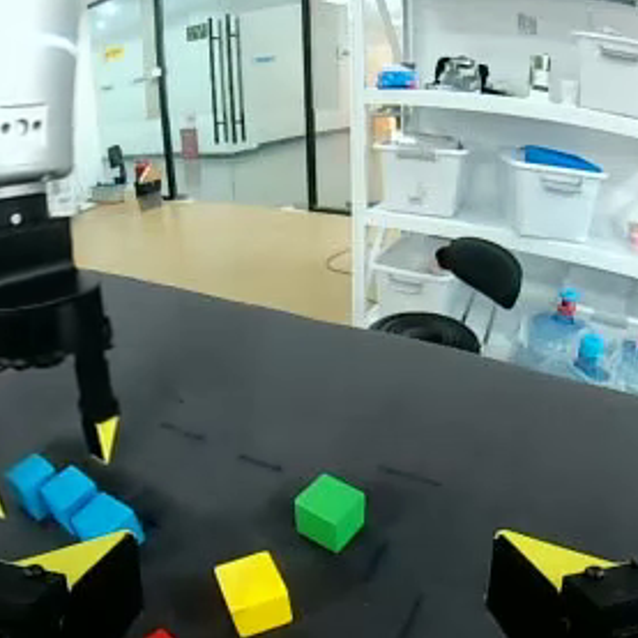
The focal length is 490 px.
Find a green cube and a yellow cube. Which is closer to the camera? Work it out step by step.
Green cube: at (330, 505), depth: about 26.9 cm
Yellow cube: at (254, 590), depth: about 22.0 cm
Depths: 22.0 < 26.9
Closer: yellow cube
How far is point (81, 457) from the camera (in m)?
0.342
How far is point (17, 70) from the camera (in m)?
0.165
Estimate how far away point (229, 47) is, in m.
3.086
